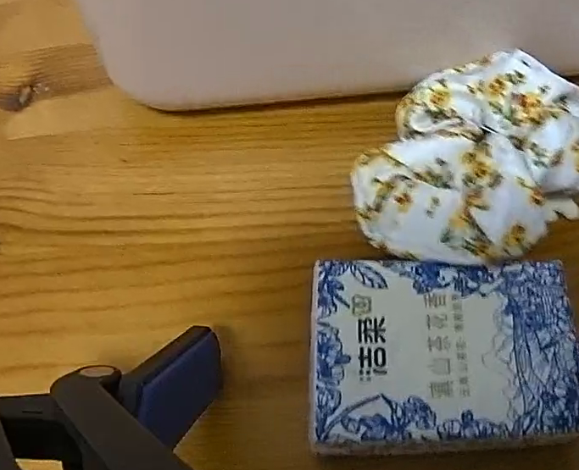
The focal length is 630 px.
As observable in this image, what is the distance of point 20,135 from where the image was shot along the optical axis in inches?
8.52

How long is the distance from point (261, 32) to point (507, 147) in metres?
0.076

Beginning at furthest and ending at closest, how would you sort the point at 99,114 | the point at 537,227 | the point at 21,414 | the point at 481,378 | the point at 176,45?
the point at 99,114 → the point at 176,45 → the point at 537,227 → the point at 481,378 → the point at 21,414

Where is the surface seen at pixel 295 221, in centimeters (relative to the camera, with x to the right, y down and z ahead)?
(0.2, -0.4, 18.8)

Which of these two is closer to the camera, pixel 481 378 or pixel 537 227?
pixel 481 378

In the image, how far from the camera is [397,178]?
16.8 centimetres

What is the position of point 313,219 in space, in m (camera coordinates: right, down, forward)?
(0.007, -0.005, 0.188)

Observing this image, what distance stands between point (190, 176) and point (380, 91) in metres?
0.070

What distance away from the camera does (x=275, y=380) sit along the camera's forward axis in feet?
0.534

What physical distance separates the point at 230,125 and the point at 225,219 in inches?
1.46

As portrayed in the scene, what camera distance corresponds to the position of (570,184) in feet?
0.523

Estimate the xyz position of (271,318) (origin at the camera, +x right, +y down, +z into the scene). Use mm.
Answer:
(-5, 23, 172)

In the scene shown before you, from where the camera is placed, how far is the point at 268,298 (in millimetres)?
176

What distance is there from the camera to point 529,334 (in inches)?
5.37

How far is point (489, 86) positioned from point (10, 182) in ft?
0.529

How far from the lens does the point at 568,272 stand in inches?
6.75

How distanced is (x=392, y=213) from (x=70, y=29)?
6.55 inches

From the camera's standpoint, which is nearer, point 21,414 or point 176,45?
point 21,414

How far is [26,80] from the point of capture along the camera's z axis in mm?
232

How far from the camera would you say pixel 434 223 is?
16.0 centimetres

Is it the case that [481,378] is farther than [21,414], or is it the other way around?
[481,378]

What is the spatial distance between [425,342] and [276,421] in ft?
0.145

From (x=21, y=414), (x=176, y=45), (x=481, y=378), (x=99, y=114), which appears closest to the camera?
(x=21, y=414)
